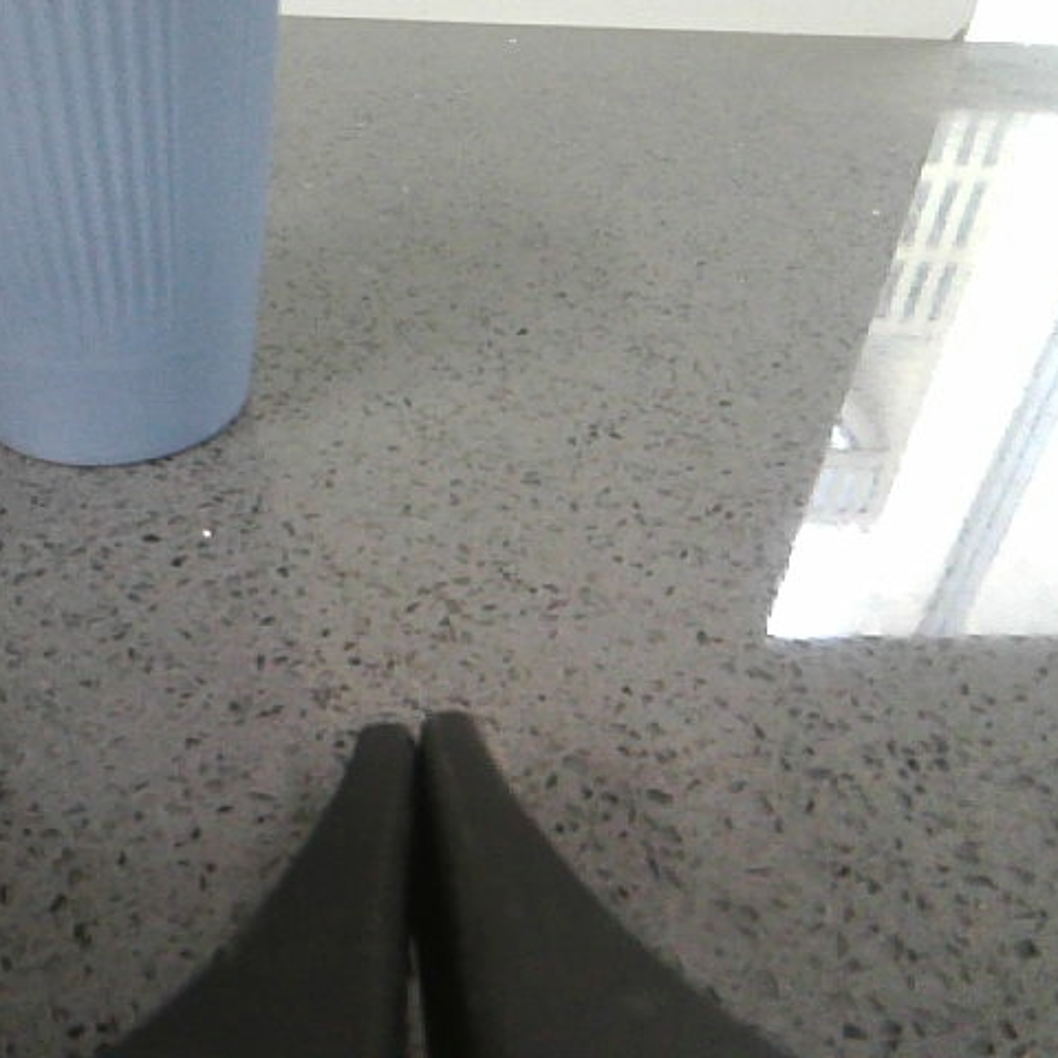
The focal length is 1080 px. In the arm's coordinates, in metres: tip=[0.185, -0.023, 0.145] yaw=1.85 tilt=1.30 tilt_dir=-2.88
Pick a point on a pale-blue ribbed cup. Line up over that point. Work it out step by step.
Pale-blue ribbed cup: at (62, 210)
Going straight down, the gripper lands at: (423, 956)
Error right in the picture ≈ -0.057 m
Error up in the picture ≈ 0.093 m
Picture right, in the arm's axes = (cos(yaw), sin(yaw)) = (cos(1.85), sin(1.85)) = (-0.276, 0.961)
Picture up, in the arm's axes = (-sin(yaw), cos(yaw)) = (-0.961, -0.276)
Move = error right × picture right + error up × picture up = -0.057 × (-0.276, 0.961) + 0.093 × (-0.961, -0.276) = (-0.074, -0.080) m
Target = tip + move = (0.185, -0.023) + (-0.074, -0.080) = (0.111, -0.103) m
Distance to move = √((-0.074)² + (-0.080)²) = 0.109 m
Lined up to begin with (within 0.02 m)? 0.109 ≥ 0.02, so no
